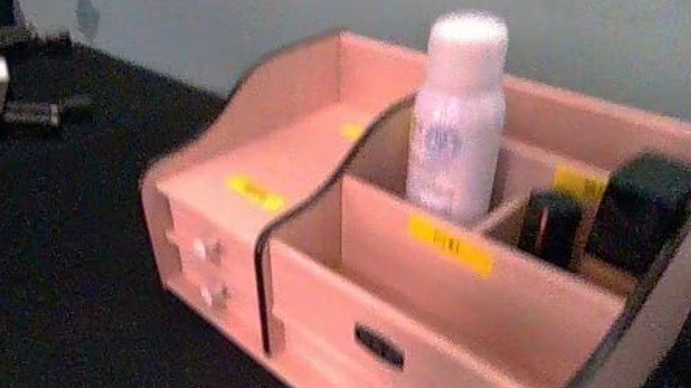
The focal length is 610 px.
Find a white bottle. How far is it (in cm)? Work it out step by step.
Pixel: (460, 107)
Opposite edges: (443, 214), (474, 13)
Size in the image = √((474 - 443)² + (214 - 13)²) = 203 px
Actual size ≈ 9.6 cm
Distance from the camera = focal length × actual size / size in the image = 610 × 9.6 / 203 = 28.8 cm
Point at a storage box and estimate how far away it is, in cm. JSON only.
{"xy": [305, 232], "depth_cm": 34.1}
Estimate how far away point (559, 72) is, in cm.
43.0
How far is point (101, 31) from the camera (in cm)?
85.3
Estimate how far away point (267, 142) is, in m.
0.432
